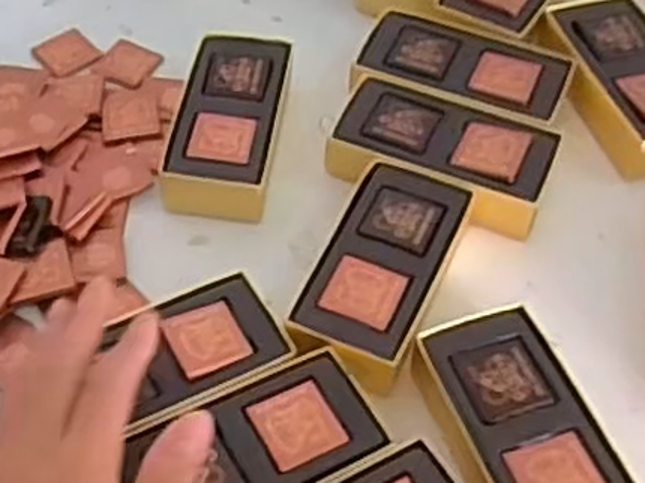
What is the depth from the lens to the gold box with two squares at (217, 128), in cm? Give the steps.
Opposite edges: (241, 36), (205, 217)
Actual size across the line of sight ≈ 10.4 cm
Size in the image = sqrt((241 - 205)^2 + (217 - 36)^2) = 185 px
Focal length ≈ 990 px
Depth = focal length * actual size / size in the image = 990 * 10.4 / 185 = 55.7 cm
